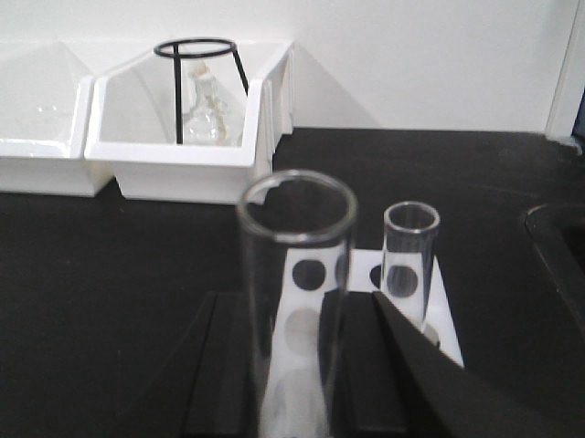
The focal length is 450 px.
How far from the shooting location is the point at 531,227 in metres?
0.38

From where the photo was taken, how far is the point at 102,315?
0.31 meters

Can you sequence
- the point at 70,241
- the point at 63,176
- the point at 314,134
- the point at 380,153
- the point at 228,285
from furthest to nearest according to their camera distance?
the point at 314,134, the point at 380,153, the point at 63,176, the point at 70,241, the point at 228,285

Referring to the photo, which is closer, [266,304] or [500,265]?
[266,304]

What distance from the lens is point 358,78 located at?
0.56 meters

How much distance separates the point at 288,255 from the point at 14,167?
0.45m

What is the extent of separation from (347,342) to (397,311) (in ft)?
0.05

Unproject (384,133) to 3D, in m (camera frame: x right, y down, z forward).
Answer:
(0.116, -0.089, 0.573)

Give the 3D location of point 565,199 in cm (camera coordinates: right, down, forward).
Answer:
(25.0, -0.4, 42.0)

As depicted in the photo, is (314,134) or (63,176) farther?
(314,134)

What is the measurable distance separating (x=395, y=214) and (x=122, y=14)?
548 mm

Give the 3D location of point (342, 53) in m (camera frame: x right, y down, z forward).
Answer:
(0.061, -0.182, 0.548)

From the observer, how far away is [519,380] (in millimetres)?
256

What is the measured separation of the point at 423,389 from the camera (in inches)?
2.80

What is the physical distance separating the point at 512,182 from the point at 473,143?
9.7 centimetres

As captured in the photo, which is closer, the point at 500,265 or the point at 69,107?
the point at 500,265

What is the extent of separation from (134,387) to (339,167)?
308mm

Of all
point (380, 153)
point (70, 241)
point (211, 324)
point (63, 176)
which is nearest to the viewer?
point (211, 324)

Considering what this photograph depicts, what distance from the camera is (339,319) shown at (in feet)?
0.30

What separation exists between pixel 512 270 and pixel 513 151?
0.723ft

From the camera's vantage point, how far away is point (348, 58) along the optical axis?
0.55m

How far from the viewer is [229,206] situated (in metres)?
0.43

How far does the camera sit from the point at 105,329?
29.7 centimetres
